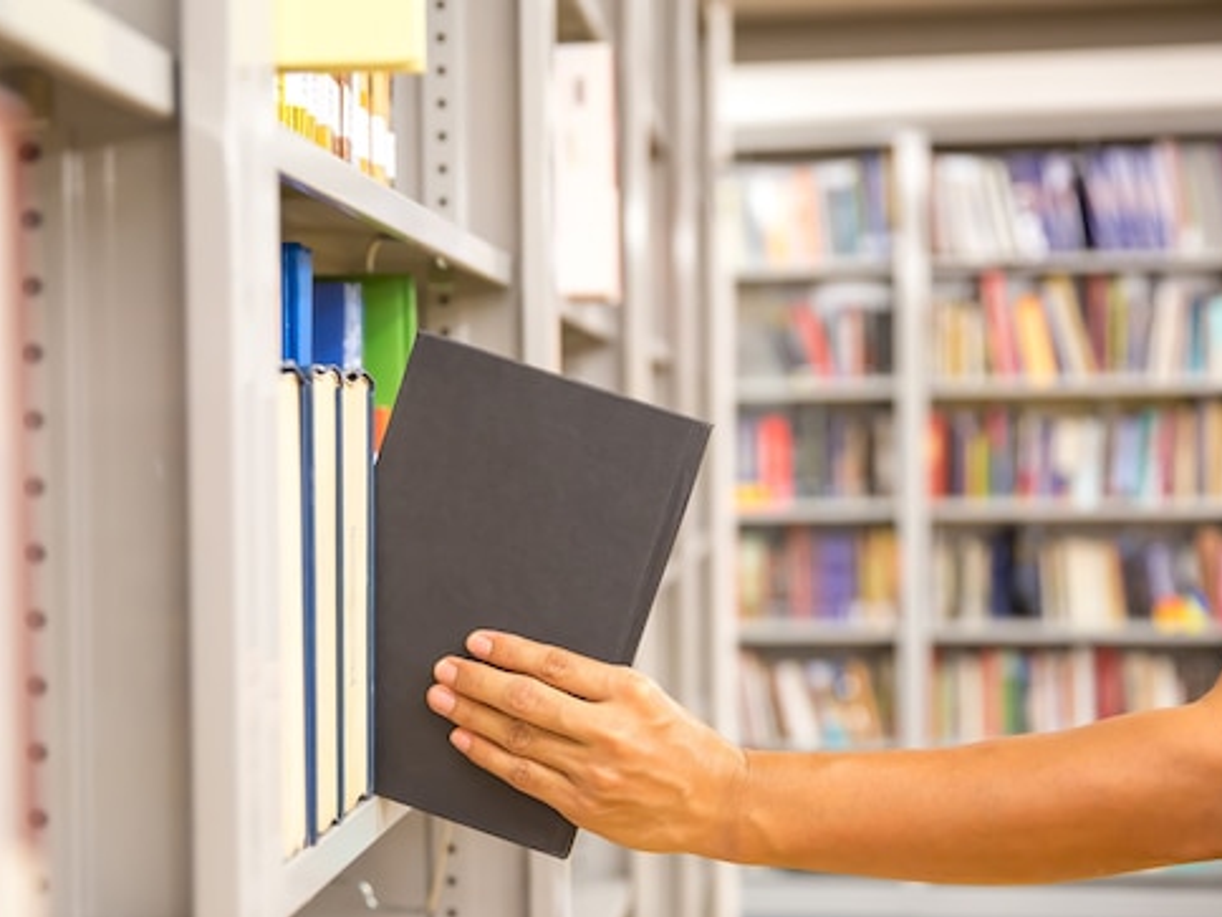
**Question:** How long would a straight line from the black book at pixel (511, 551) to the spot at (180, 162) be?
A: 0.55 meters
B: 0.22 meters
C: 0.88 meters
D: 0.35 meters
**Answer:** D

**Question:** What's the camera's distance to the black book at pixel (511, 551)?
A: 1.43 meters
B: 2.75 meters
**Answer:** A

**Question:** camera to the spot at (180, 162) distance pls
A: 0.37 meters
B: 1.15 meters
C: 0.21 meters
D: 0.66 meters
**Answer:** B

